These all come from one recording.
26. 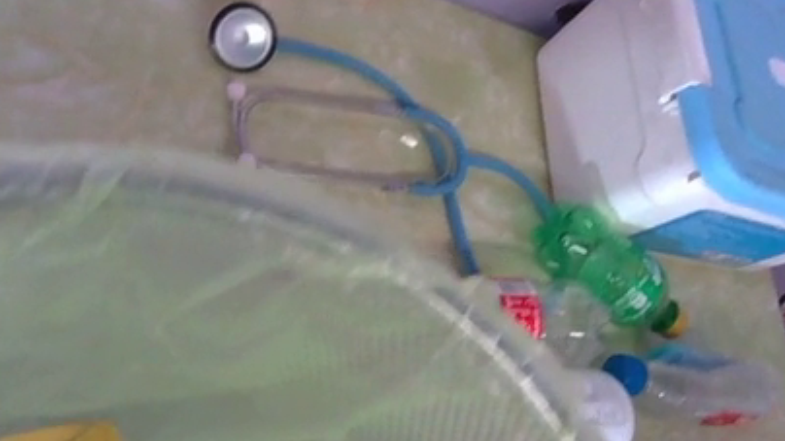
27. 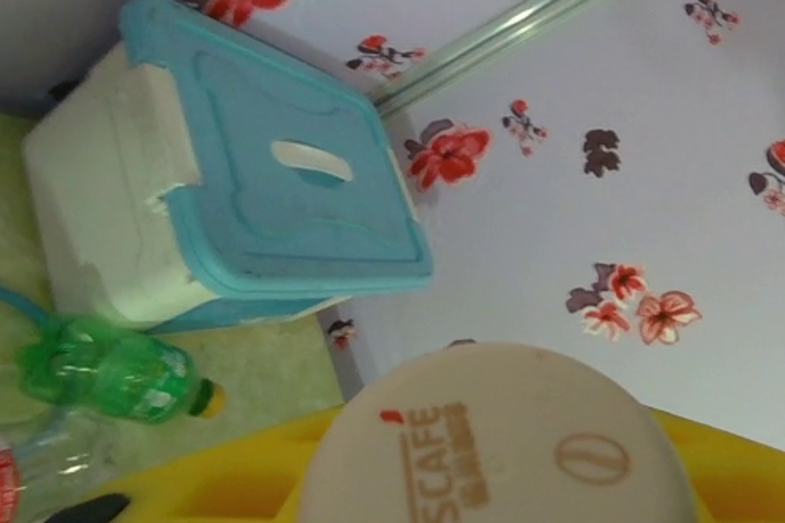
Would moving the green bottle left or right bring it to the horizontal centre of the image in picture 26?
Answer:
Left
